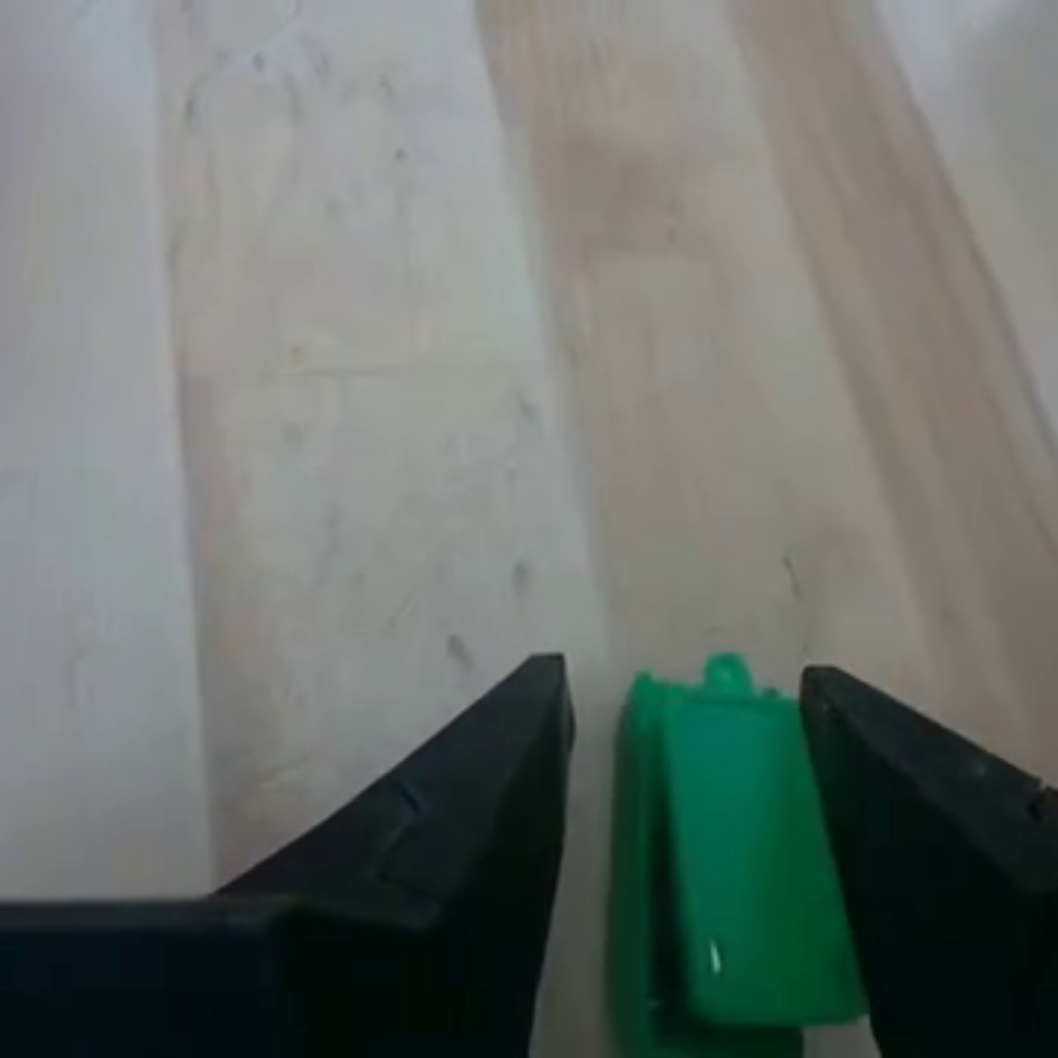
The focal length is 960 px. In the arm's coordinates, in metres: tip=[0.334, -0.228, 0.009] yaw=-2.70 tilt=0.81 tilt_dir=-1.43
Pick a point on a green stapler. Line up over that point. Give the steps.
Green stapler: at (730, 862)
Where the gripper would land: (684, 705)
Offset right in the image ≈ -0.001 m
Offset up in the image ≈ -0.018 m
Image right, in the arm's axes = (cos(yaw), sin(yaw)) = (cos(-2.70), sin(-2.70)) = (-0.904, -0.427)
Image up, in the arm's axes = (-sin(yaw), cos(yaw)) = (0.427, -0.904)
Move = offset right × image right + offset up × image up = -0.001 × (-0.904, -0.427) + (-0.018) × (0.427, -0.904) = (-0.007, 0.017) m
New position = tip + move = (0.334, -0.228) + (-0.007, 0.017) = (0.327, -0.211) m
Distance to move = √((-0.007)² + 0.017²) = 0.018 m
Lined up to begin with (within 0.02 m)? 0.018 < 0.02, so yes
